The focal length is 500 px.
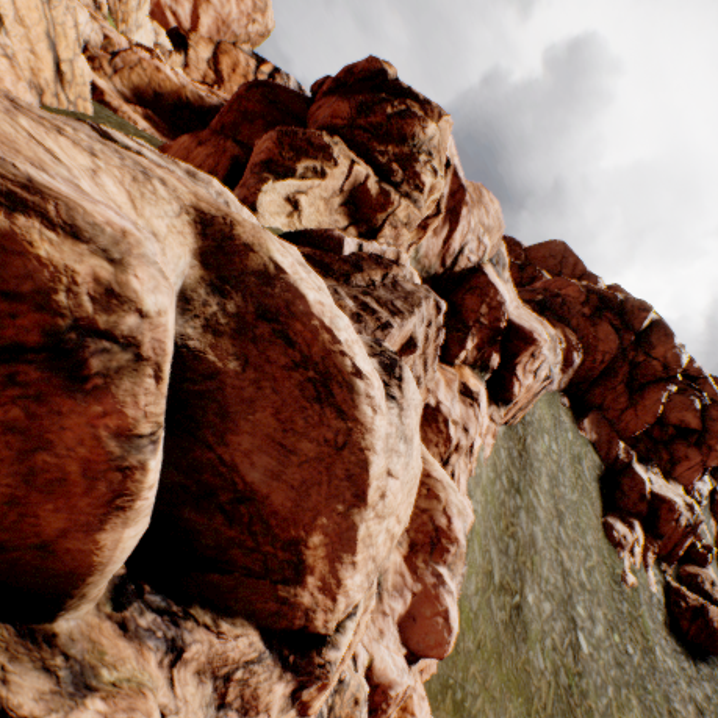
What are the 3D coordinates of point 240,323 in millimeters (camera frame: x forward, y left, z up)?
(5029, 1211, 351)

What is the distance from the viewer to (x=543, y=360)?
3036 cm

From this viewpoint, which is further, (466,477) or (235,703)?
(466,477)

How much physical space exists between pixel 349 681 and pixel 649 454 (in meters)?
51.3

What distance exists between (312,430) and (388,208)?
13.2m

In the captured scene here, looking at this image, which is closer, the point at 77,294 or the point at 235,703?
the point at 77,294

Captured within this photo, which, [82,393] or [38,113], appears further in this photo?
[38,113]

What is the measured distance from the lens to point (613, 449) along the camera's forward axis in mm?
49064

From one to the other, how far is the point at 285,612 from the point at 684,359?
54.9m

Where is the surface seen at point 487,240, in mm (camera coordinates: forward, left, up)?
(28381, -6927, 6395)

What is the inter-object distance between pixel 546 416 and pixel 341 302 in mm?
34924

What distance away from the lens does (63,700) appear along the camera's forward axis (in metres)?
2.94

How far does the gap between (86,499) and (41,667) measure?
3.98ft

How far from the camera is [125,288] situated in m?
2.87

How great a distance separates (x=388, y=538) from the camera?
587 cm

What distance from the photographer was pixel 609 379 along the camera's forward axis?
159 ft

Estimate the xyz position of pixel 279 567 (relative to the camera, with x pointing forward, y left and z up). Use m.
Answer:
(4.81, 0.80, -2.08)

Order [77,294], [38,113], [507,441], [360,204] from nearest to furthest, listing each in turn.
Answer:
[77,294] < [38,113] < [360,204] < [507,441]

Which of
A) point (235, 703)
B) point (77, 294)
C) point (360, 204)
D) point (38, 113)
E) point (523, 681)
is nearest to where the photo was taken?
point (77, 294)

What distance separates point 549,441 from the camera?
3977 cm

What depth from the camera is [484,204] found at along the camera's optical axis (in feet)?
93.9

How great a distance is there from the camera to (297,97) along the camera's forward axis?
21091mm

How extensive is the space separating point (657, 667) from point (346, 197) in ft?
147
